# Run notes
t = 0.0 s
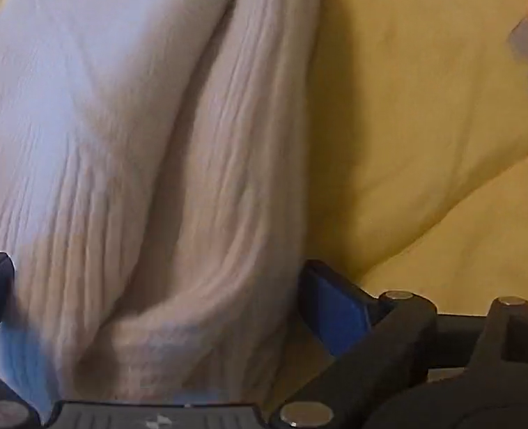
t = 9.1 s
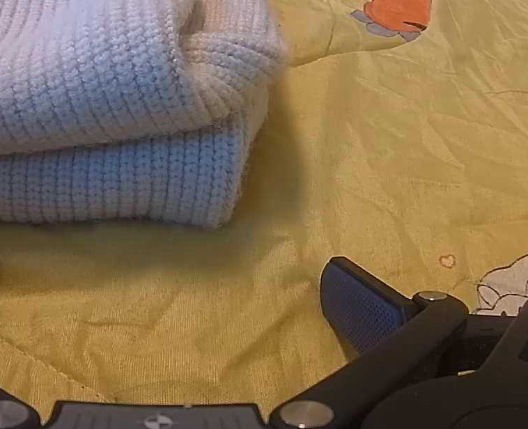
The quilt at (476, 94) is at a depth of 243mm.
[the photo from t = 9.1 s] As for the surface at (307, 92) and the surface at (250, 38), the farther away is the surface at (307, 92).
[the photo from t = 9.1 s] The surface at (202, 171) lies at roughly 144mm from the camera.
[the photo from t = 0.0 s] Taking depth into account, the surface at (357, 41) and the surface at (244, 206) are 100mm apart.
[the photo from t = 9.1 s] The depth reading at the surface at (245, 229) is 164mm.
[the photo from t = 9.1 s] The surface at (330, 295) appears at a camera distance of 144mm.
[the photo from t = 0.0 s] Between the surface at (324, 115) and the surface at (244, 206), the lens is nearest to the surface at (244, 206).
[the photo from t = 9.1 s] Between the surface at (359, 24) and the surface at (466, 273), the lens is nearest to the surface at (466, 273).
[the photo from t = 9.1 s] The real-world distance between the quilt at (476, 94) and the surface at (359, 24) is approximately 82mm.
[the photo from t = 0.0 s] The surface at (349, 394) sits 69mm from the camera.
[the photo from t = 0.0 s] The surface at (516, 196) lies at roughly 139mm from the camera.
